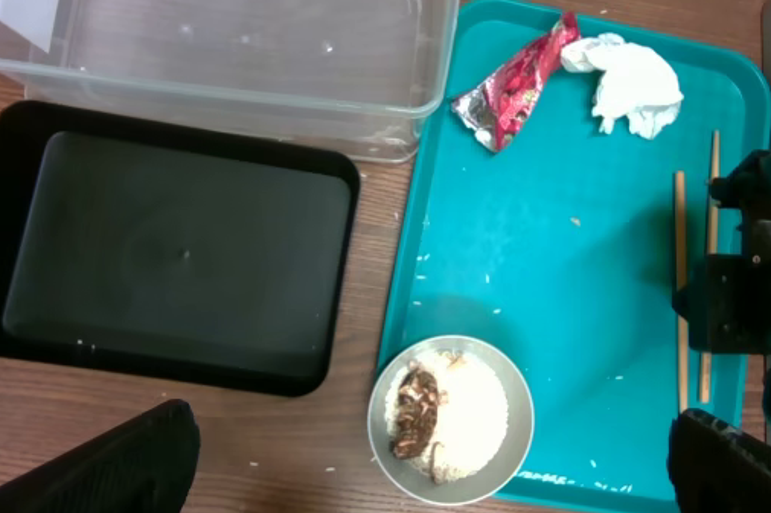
Prompt: Which half of the picture (left or right) would you mask so that the white tissue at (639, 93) disappears?
Response: right

Prompt: If the red wrapper tows the white tissue behind it, which way is the pair heading in the image, left or right?
Response: left

Prompt: If the gripper slid straight sideways into the red wrapper, which side of the red wrapper, as the camera sees it, would take the hit, right or left?
Response: left

